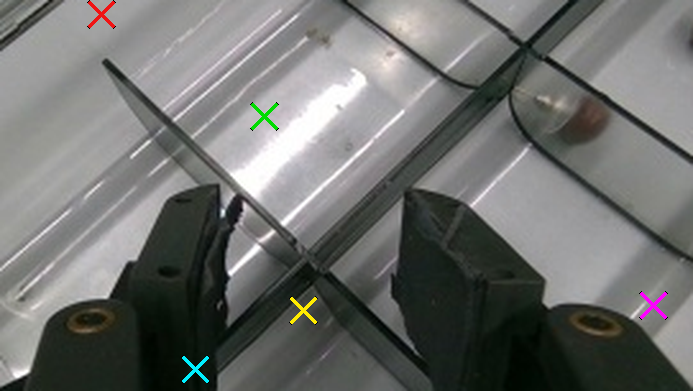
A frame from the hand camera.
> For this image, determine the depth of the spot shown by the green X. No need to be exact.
Approximately 135mm.
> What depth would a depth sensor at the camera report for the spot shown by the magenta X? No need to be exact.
Approximately 120mm.
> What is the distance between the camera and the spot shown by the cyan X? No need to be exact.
Approximately 65mm.
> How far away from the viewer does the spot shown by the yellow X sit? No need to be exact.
Approximately 116mm.
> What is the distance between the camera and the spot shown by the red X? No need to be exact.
Approximately 146mm.
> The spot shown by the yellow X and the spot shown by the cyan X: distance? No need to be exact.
Approximately 52mm.
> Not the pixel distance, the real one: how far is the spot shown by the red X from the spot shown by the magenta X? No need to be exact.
Approximately 150mm.
